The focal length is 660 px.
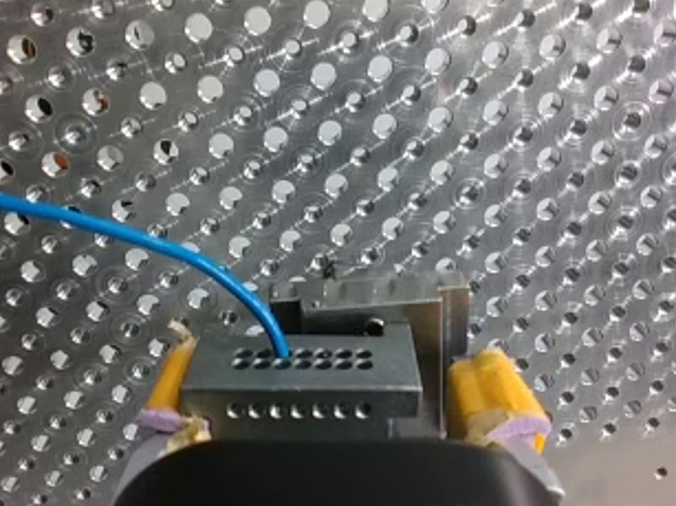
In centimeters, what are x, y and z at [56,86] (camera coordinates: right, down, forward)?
(-9.8, -5.8, 23.1)

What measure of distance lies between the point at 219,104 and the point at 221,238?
51mm

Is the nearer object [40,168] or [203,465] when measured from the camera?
[203,465]

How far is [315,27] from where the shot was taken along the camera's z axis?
22.9cm

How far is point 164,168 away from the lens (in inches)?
9.62

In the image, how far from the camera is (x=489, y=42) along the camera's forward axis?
235mm

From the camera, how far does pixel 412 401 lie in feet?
0.362

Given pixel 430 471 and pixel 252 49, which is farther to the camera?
pixel 252 49

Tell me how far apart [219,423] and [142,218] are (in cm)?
15.2

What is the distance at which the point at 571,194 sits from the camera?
0.258 metres

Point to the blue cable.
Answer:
(84, 221)

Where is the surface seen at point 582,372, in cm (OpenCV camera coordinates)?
(10.7, 5.3, 29.1)

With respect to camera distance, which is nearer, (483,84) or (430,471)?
(430,471)

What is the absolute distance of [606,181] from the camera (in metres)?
0.257

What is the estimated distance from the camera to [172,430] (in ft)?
0.370

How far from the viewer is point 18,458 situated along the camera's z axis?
0.290 meters

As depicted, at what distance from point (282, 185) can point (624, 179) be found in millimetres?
131

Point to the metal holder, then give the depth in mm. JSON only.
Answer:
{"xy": [368, 295], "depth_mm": 129}

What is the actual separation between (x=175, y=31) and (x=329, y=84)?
0.055 meters

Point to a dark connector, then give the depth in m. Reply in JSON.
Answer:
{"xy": [302, 377], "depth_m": 0.115}
